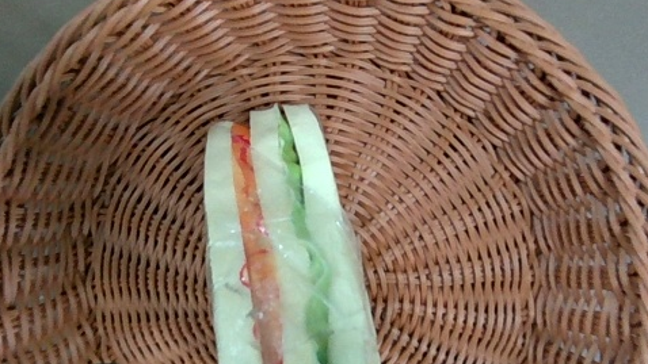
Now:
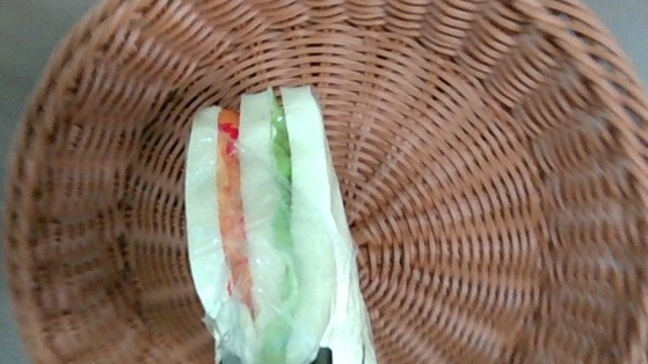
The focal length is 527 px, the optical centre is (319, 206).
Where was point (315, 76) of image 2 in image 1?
[329, 109]
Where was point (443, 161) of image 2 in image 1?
[444, 221]
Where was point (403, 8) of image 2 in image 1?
[433, 59]
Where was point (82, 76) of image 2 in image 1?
[87, 59]
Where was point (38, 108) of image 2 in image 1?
[31, 84]
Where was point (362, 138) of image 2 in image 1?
[366, 182]
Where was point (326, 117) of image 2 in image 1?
[333, 152]
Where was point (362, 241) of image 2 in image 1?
hidden
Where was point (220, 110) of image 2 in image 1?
[232, 124]
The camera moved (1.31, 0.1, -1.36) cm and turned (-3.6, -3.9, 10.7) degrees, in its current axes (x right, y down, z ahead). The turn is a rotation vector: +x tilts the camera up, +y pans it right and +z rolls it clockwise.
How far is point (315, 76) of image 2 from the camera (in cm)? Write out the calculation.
Same point in image 1: (329, 109)
Lens distortion: small
With the camera's turn undone = (329, 109) rotated by (3.6, 3.9, -10.7) degrees = (344, 71)
Shift in x = 344 - 315 = 29 px
Pixels from centre = 344 - 319 = 25 px
Depth = (focal length * move right - pixels from centre * move ahead) / shift = (527 * 1.31 - 25 * (-1.36)) / 29 = (690.37 - (-34)) / 29 = 724.37 / 29 = 25.0 cm
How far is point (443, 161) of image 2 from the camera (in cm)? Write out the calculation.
Same point in image 1: (444, 221)
Lens distortion: small
With the camera's turn undone = (444, 221) rotated by (3.6, 3.9, -10.7) degrees = (480, 161)
Shift in x = 480 - 443 = 37 px
Pixels from centre = 480 - 319 = 161 px
Depth = (focal length * move right - pixels from centre * move ahead) / shift = (527 * 1.31 - 161 * (-1.36)) / 37 = (690.37 - (-218.96)) / 37 = 909.33 / 37 = 24.6 cm
